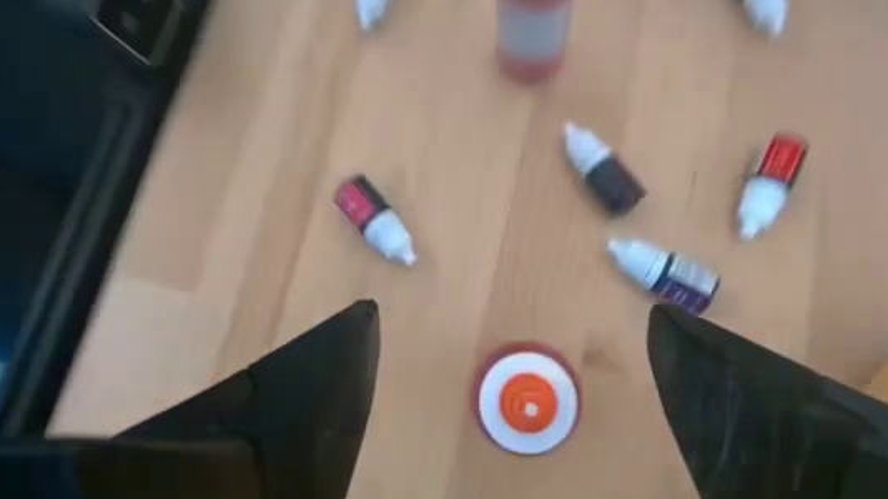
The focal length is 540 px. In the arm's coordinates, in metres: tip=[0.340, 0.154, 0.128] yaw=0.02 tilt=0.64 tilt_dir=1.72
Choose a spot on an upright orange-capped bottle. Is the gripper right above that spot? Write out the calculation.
Upright orange-capped bottle: pixel (526, 403)
Going straight down, the gripper lands at: (524, 353)
Offset right in the picture ~ 0.000 m
Offset up in the picture ~ -0.021 m
Picture right, in the arm's axes = (cos(yaw), sin(yaw)) = (cos(0.02), sin(0.02)) = (1.000, 0.020)
Picture up, in the arm's axes = (-sin(yaw), cos(yaw)) = (-0.020, 1.000)
Move = offset right * picture right + offset up * picture up = 0.000 * (1.000, 0.020) + (-0.021) * (-0.020, 1.000) = (0.000, -0.021) m
New position = tip + move = (0.340, 0.154) + (0.000, -0.021) = (0.340, 0.133) m
Distance to move = sqrt(0.000**2 + (-0.021)**2) = 0.021 m
Lined up (within 0.02 m)? 0.021 >= 0.02, so no
